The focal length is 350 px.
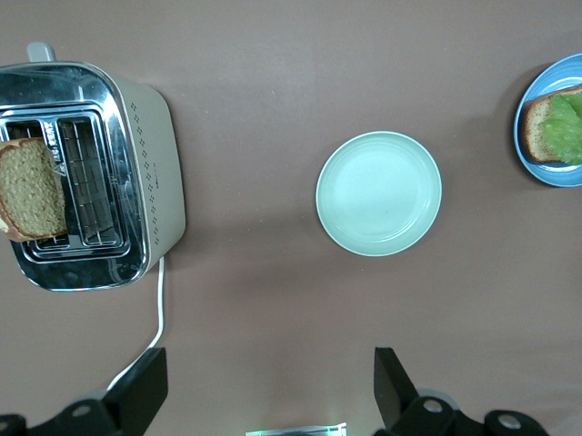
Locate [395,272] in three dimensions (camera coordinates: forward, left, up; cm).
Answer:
(60.6, -17.4, -8.8)

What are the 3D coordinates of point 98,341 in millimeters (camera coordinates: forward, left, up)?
(617, 345, -212)

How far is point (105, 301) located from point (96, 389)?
0.178m

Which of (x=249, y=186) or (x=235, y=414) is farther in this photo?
(x=235, y=414)

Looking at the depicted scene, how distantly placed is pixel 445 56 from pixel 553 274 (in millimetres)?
421

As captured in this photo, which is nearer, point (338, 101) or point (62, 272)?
point (62, 272)

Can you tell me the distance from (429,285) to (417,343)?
114 millimetres

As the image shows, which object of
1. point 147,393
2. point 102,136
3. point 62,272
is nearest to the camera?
point 147,393

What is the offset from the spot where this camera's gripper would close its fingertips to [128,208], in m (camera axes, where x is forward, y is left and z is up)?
(0.225, 0.173, 0.077)

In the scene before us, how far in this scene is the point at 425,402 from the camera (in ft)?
0.347

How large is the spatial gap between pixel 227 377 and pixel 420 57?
2.061ft

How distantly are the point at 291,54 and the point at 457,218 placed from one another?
0.376 meters

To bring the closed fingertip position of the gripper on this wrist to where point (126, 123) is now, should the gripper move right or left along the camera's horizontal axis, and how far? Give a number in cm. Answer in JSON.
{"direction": "left", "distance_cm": 16.8}

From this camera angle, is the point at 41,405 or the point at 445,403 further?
the point at 41,405

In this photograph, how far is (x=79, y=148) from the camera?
0.385 metres

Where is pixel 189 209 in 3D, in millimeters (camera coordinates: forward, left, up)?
(570, 169, 20)

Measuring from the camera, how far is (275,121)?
543 mm

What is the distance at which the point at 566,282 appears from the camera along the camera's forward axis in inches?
24.39

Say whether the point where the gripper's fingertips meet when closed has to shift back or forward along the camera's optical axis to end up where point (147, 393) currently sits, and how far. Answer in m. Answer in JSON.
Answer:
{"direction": "back", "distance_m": 0.033}

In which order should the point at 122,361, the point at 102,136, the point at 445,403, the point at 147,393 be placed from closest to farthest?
the point at 445,403
the point at 147,393
the point at 102,136
the point at 122,361

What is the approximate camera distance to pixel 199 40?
514 mm

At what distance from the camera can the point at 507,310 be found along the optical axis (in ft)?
2.061

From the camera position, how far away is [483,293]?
0.619 m

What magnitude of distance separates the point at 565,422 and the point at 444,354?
298mm

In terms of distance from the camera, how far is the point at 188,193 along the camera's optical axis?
0.564 metres

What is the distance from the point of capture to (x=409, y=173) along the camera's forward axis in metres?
0.561

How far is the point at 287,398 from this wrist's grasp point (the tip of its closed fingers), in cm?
56.0
